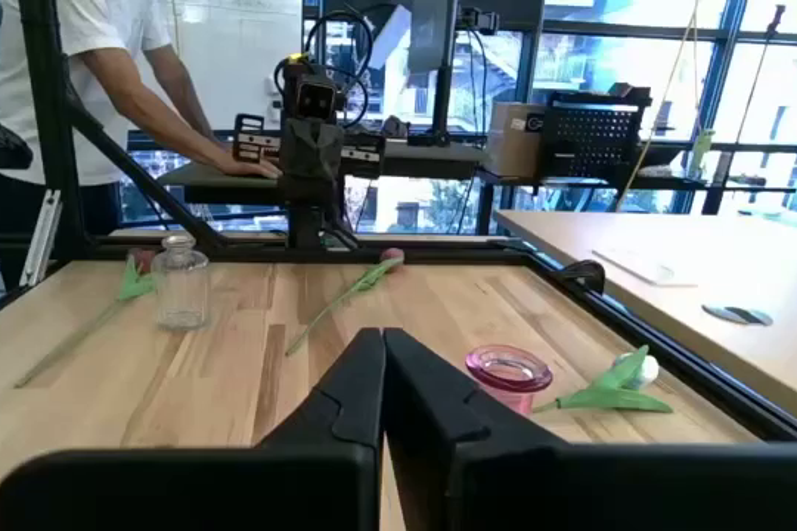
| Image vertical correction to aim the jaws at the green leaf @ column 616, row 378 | down |
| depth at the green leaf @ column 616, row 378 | 419 millimeters |
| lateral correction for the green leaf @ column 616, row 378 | right |
